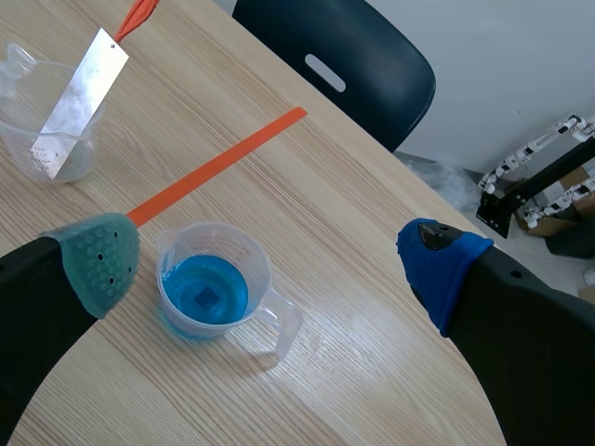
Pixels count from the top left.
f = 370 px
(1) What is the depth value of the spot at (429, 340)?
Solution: 0.452 metres
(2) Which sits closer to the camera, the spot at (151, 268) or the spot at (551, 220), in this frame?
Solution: the spot at (151, 268)
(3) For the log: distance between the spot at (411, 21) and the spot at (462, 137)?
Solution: 0.661 metres
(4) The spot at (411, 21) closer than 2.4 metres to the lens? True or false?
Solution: true
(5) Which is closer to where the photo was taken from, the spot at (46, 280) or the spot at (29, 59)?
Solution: the spot at (46, 280)
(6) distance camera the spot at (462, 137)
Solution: 1.657 metres
